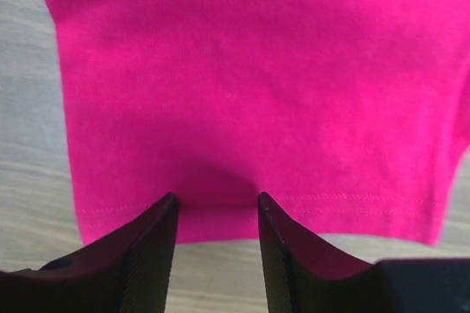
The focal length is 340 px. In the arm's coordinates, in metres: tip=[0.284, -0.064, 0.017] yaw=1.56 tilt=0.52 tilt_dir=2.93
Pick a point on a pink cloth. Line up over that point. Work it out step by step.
Pink cloth: pixel (327, 77)
Spot straight below the gripper: (214, 195)
Gap right in the picture ≈ 0.046 m
Gap up in the picture ≈ 0.052 m
Picture right, in the arm's axes = (cos(yaw), sin(yaw)) = (cos(1.56), sin(1.56)) = (0.011, 1.000)
Picture up, in the arm's axes = (-sin(yaw), cos(yaw)) = (-1.000, 0.011)
Move = gap right × picture right + gap up × picture up = 0.046 × (0.011, 1.000) + 0.052 × (-1.000, 0.011) = (-0.051, 0.047) m
Goal = tip + move = (0.284, -0.064) + (-0.051, 0.047) = (0.233, -0.017) m
Distance to move = √((-0.051)² + 0.047²) = 0.069 m
Lined up to begin with (within 0.02 m)? 0.069 ≥ 0.02, so no
